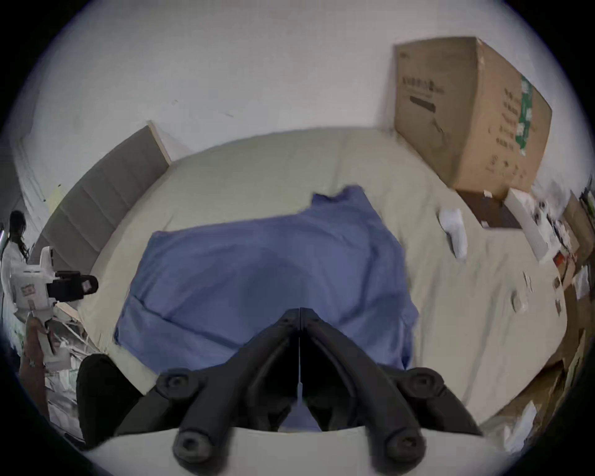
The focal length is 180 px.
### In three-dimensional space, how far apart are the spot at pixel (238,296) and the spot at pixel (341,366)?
10.1 in.

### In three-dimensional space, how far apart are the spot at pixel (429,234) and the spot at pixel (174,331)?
21.8 in.

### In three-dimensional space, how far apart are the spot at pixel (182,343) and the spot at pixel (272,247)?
10.0 in.

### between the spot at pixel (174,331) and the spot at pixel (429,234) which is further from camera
The spot at pixel (429,234).

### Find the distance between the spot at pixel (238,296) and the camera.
11.0 in.

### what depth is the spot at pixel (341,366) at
2.2 in.

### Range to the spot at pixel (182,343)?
9.2 in.

